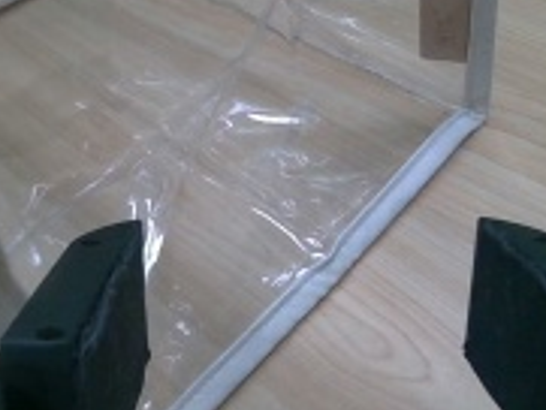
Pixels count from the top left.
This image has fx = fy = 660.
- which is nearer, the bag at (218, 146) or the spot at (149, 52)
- The bag at (218, 146).
